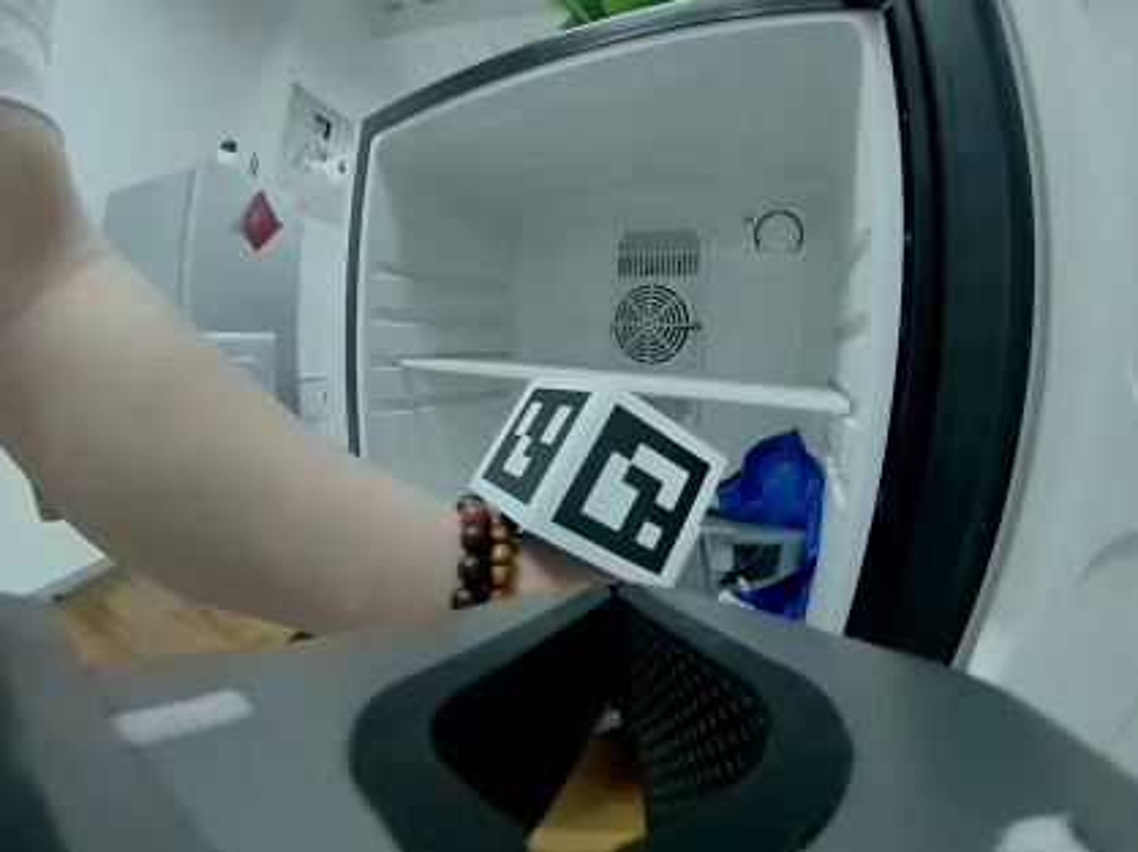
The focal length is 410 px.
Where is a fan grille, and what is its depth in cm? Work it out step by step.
Pixel: (654, 328)
Opposite edges: (624, 296), (679, 351)
Size in the image = √((679 − 624)² + (351 − 296)²) = 78 px
Actual size ≈ 8.3 cm
Depth = focal length × actual size / size in the image = 410 × 8.3 / 78 = 43.6 cm
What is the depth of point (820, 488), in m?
0.261
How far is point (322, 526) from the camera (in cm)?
12.9
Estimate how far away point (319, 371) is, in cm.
187.1
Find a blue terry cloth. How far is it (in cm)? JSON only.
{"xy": [777, 485], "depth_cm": 26.8}
